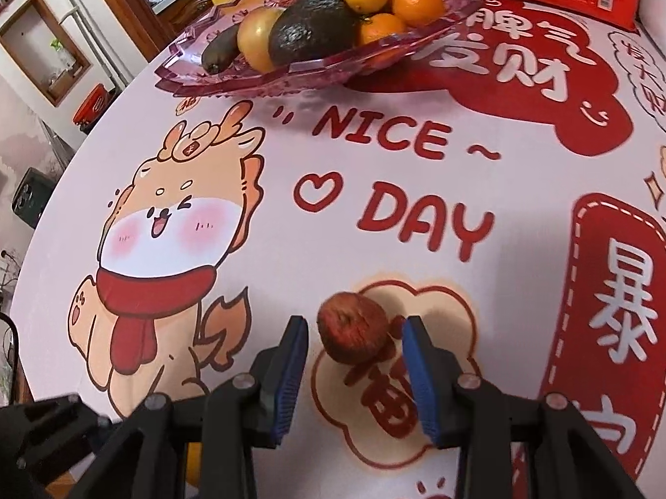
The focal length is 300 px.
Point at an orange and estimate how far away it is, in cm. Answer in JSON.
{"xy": [418, 3], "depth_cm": 16.1}
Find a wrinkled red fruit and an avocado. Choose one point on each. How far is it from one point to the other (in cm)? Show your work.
Wrinkled red fruit: pixel (352, 325), depth ≈ 11.6 cm
Avocado: pixel (319, 26), depth ≈ 15.5 cm
Offset in the image plane ≈ 17.2 cm
Depth offset = 15.5 - 11.6 = 3.9 cm
Distance = sqrt(offset in the image plane^2 + depth offset^2) = sqrt(17.2^2 + 3.9^2) = 17.6 cm
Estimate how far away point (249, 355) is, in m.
0.145
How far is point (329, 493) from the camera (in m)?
0.109
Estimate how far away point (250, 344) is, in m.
0.147
